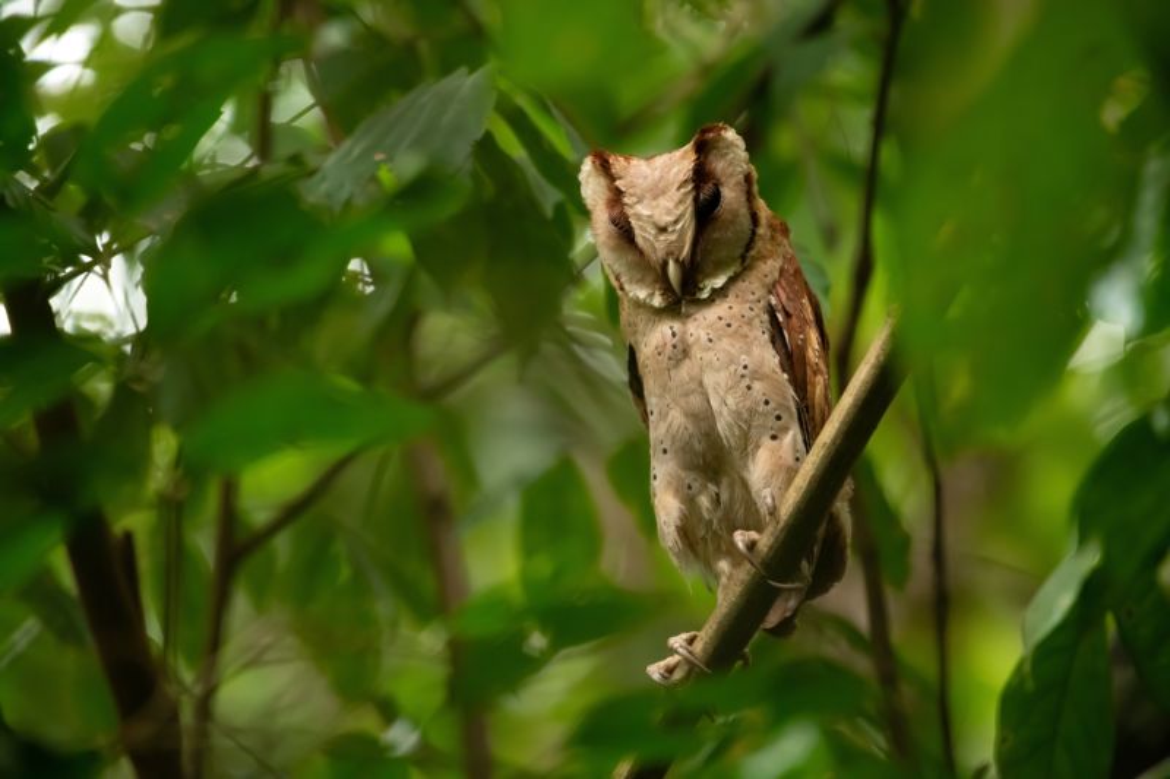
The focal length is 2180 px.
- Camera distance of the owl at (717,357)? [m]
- 0.985 meters.
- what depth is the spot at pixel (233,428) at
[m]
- 0.625 meters.
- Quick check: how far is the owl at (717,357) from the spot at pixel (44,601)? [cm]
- 31.3 centimeters.
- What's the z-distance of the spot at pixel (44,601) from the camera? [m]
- 0.906 meters.
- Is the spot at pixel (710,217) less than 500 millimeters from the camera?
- No.
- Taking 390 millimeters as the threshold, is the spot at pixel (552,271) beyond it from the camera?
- Yes.
